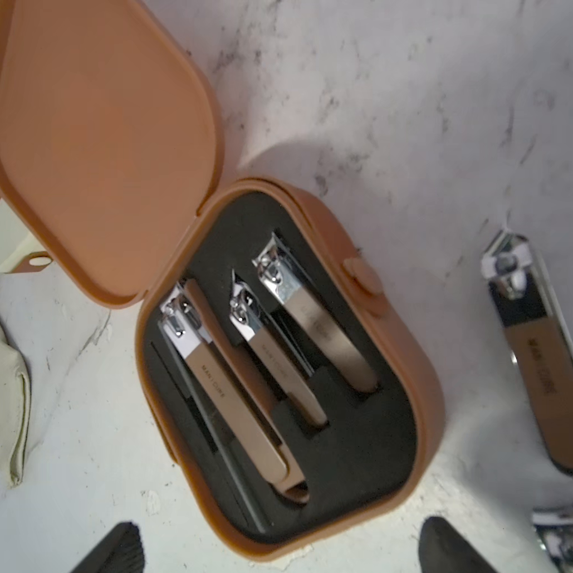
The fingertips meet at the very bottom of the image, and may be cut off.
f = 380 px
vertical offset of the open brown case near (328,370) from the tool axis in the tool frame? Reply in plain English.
The up/down offset of the open brown case near (328,370) from the tool axis, in the gripper's own frame, is 2.4 cm up.
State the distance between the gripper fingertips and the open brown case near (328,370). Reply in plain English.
The open brown case near (328,370) is located 4.7 cm from the end effector's fingertips.
